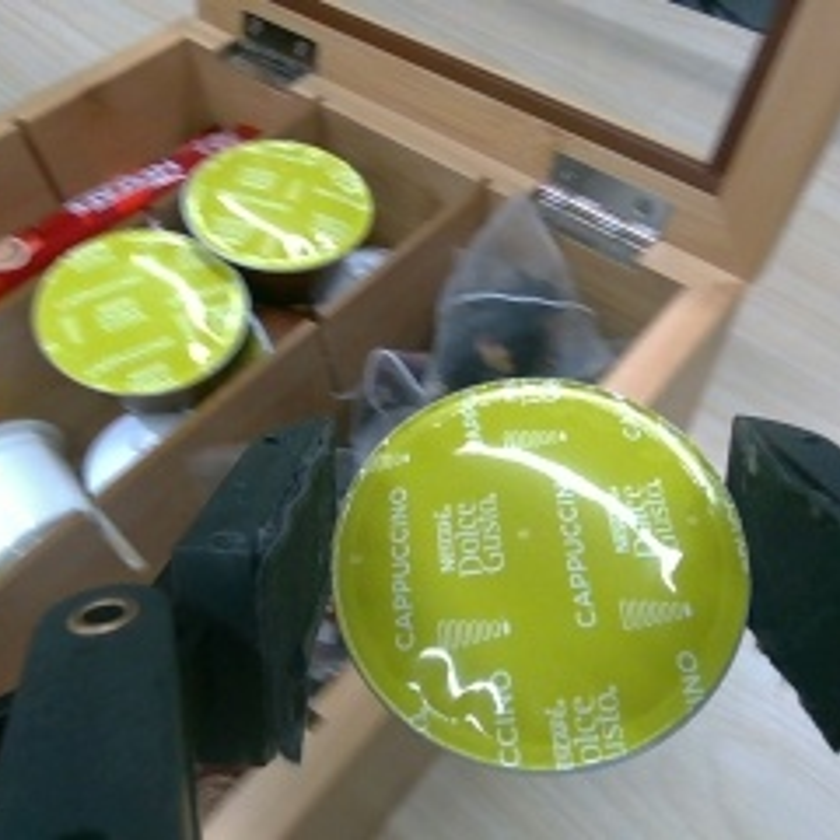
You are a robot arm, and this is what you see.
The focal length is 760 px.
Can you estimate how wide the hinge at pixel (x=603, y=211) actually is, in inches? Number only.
0.8
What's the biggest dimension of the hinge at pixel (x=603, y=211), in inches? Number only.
1.4
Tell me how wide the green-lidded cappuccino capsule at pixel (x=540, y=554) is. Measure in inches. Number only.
1.7
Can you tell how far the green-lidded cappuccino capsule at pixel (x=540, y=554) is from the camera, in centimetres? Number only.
8.1
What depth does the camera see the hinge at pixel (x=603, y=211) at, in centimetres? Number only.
21.6
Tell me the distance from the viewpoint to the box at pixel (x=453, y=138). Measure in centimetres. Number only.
23.8
